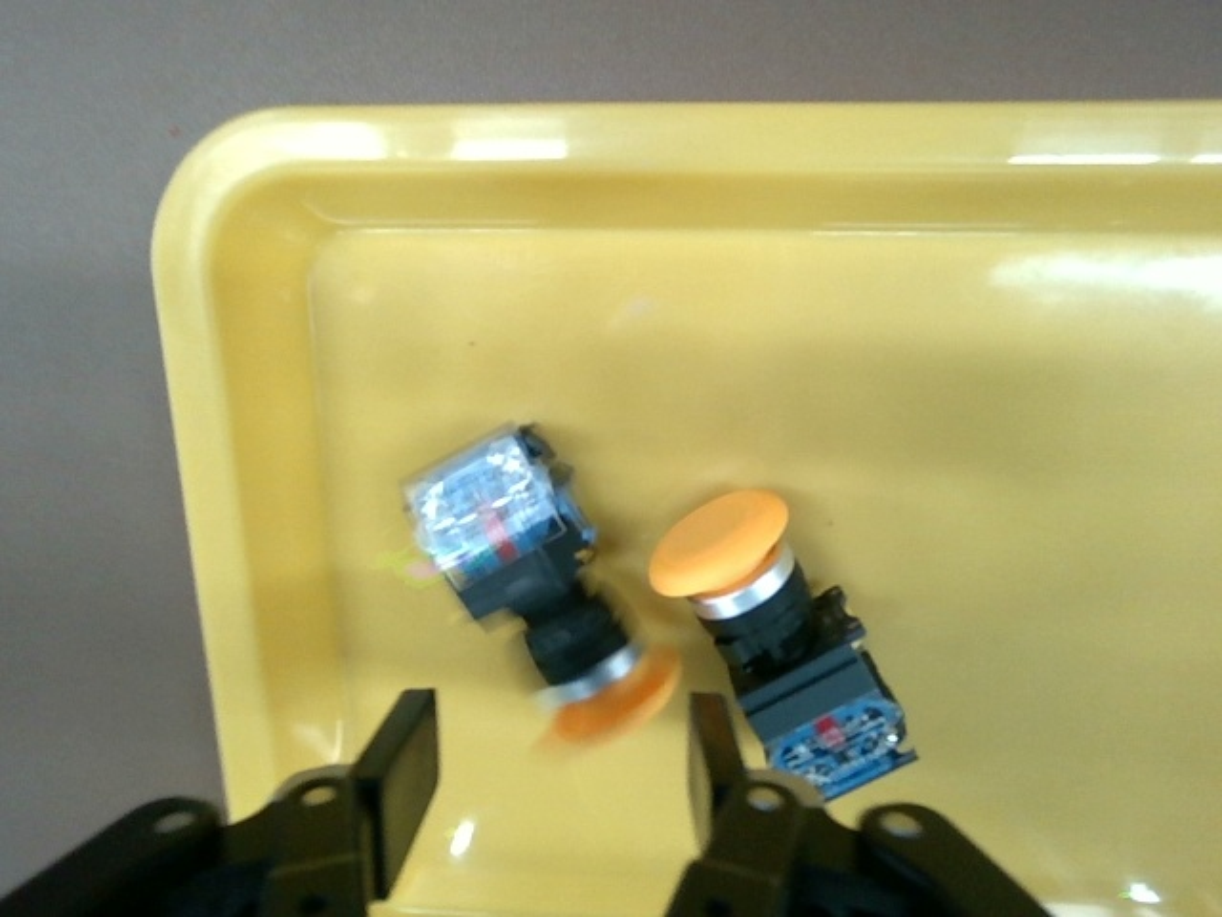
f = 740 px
**Question:** Checking: how far is the yellow tray from my camera right now, in centimetres? Digits only.
**Answer:** 19

**Question:** please estimate depth for the yellow button located at <718, 543>
I need it in centimetres. Digits only.
**Answer:** 18

**Question:** Measure the yellow button located at <718, 543> for me, longest side. I need it in centimetres. Digits only.
**Answer:** 4

